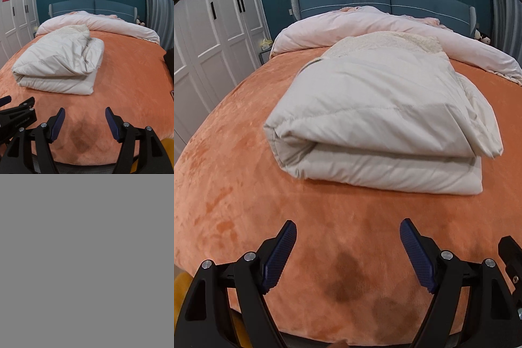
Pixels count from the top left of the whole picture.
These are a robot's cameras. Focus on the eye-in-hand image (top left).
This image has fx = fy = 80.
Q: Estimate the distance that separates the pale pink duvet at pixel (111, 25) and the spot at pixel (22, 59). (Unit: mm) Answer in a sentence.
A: The distance of the pale pink duvet at pixel (111, 25) from the spot at pixel (22, 59) is about 890 millimeters.
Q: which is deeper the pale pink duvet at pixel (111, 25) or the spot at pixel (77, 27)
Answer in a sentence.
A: Of the pale pink duvet at pixel (111, 25) and the spot at pixel (77, 27), the more remote from the camera is the pale pink duvet at pixel (111, 25).
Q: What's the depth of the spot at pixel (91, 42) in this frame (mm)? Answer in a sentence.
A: The estimated depth of the spot at pixel (91, 42) from the camera is 247 millimeters.
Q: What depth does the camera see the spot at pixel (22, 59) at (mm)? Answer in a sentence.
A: The distance from the camera to the spot at pixel (22, 59) is 173 millimeters.
